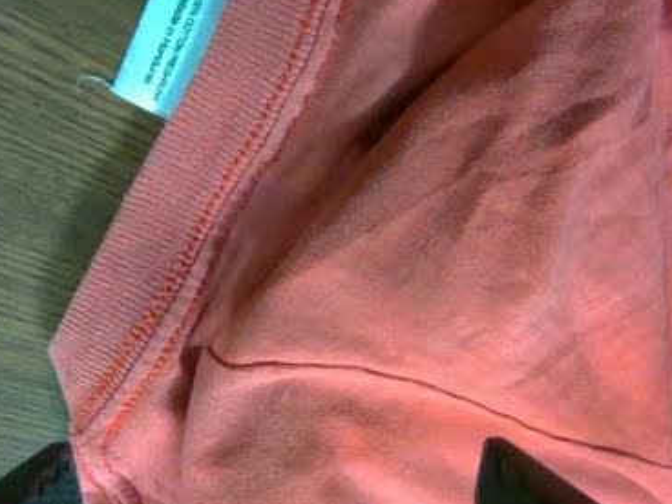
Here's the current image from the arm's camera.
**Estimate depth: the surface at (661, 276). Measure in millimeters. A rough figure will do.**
173

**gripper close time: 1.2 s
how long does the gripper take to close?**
1.2 seconds

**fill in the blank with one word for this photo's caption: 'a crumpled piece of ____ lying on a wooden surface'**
clothing

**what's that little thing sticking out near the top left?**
it's a white fabric tag with printed text on it.

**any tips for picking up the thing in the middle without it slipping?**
pinch a thick fold and lift slowly

